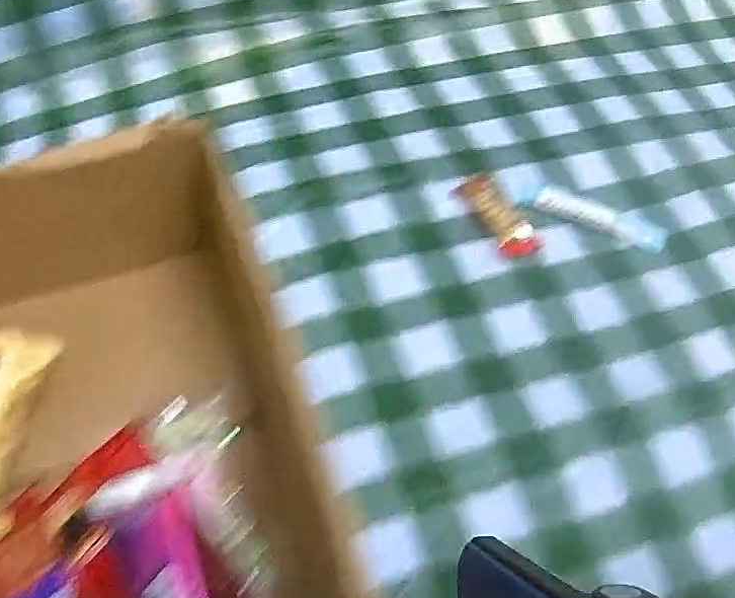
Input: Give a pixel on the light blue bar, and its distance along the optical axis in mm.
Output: 598,217, 529 millimetres
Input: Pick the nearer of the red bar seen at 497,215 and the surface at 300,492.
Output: surface at 300,492
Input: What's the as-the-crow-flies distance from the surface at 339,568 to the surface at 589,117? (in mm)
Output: 465
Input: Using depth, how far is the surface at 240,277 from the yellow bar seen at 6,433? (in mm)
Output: 152
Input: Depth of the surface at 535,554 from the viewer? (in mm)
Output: 375
